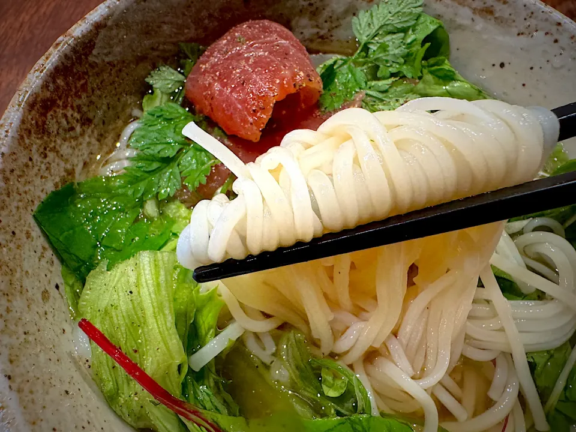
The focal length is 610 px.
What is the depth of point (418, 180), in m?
0.104
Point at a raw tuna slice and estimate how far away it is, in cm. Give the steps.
Location: (253, 77)
Edges: (189, 99), (308, 58)
Apparent size = sqrt((308 - 189)^2 + (99 - 58)^2) = 126 px
Actual size ≈ 3.0 cm
Depth = focal length * actual size / apparent size = 610 * 3.0 / 126 = 14.5 cm
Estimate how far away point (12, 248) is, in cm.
12.2
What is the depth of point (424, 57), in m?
0.165
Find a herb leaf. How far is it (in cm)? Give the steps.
Location: (167, 155)
Edges: (161, 199), (170, 103)
Apparent size = sqrt((170 - 161)^2 + (199 - 103)^2) = 96 px
Actual size ≈ 2.3 cm
Depth = focal length * actual size / apparent size = 610 * 2.3 / 96 = 14.6 cm
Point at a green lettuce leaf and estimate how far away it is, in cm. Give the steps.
Location: (102, 224)
Edges: (38, 224), (185, 225)
Apparent size = sqrt((185 - 38)^2 + (225 - 224)^2) = 147 px
Actual size ≈ 3.3 cm
Depth = focal length * actual size / apparent size = 610 * 3.3 / 147 = 13.7 cm
